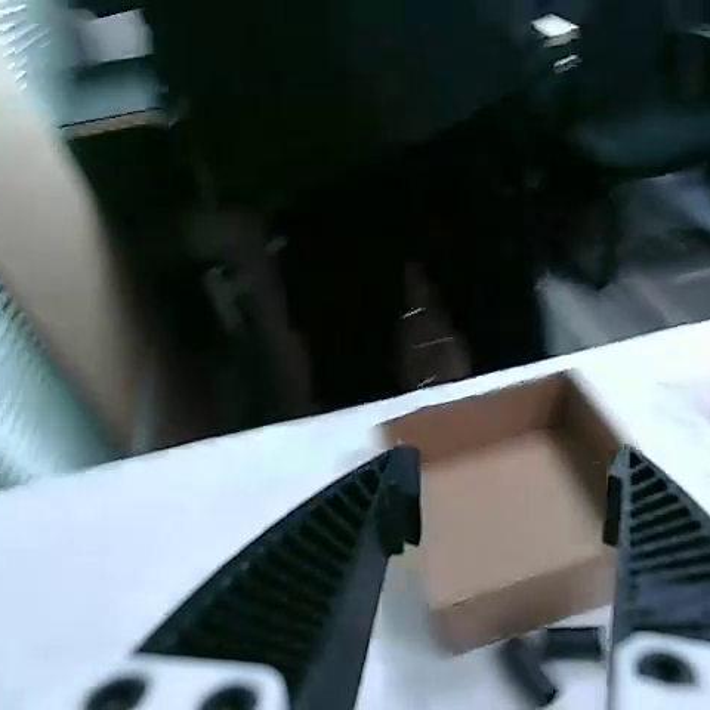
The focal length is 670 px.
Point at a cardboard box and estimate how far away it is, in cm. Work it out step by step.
Position in the image: (516, 561)
Edge pixels: (489, 393), (546, 623)
Apparent size = sqrt((546 - 489)^2 + (623 - 393)^2) = 237 px
Real size ≈ 16.0 cm
Distance = focal length * real size / apparent size = 670 * 16.0 / 237 = 45.2 cm
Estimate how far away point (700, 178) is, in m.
2.08
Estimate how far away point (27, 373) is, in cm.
95.6
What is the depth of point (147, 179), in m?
1.66
